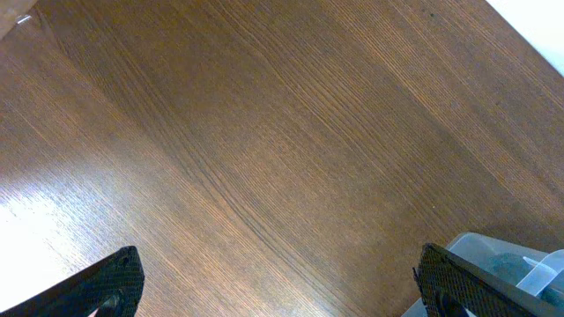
Need depth of pixel 217,216 from the camera. [centimeters] A rough figure will do. -> Approx. 37 cm
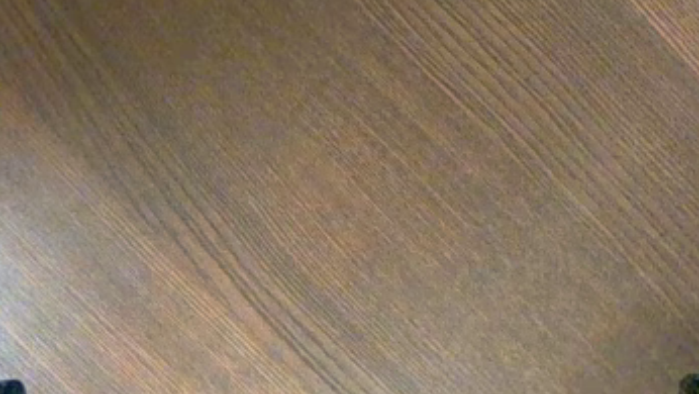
Need depth of pixel 433,188 from the camera. [centimeters] A rough figure will do. -> Approx. 36 cm
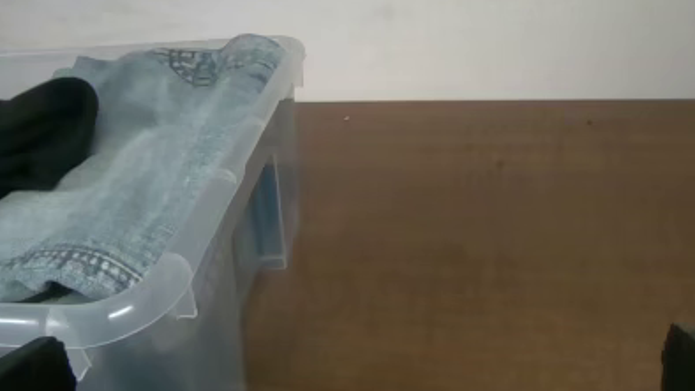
Need depth of pixel 4,314 from the camera. [centimeters] A rough figure will do. -> Approx. 18 cm
